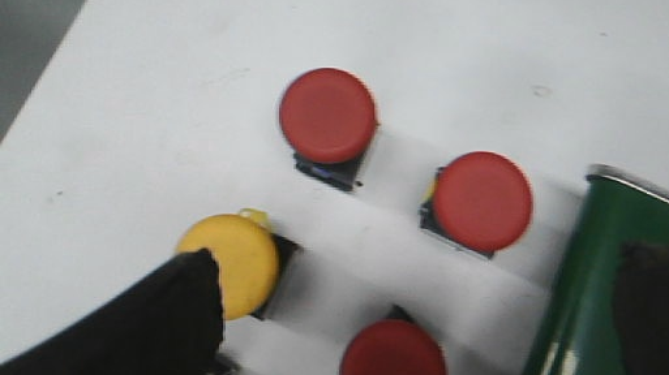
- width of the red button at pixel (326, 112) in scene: 36 mm
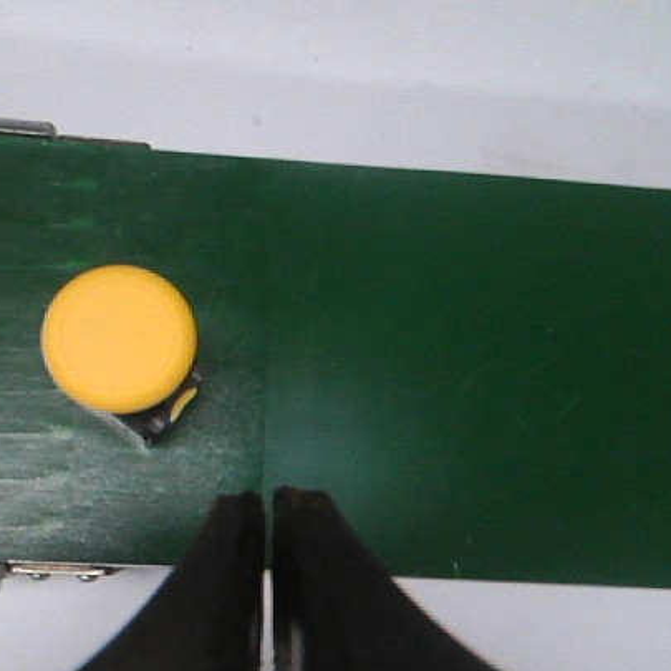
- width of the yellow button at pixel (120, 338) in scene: 38 mm
